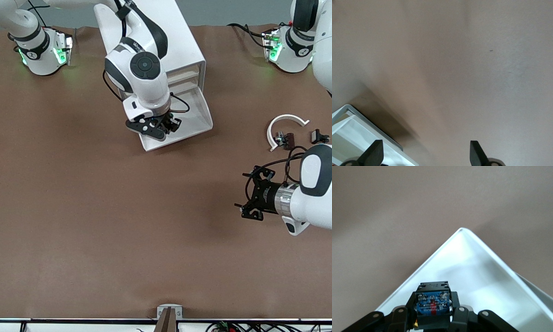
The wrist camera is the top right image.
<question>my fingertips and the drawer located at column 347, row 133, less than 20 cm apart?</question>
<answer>nope</answer>
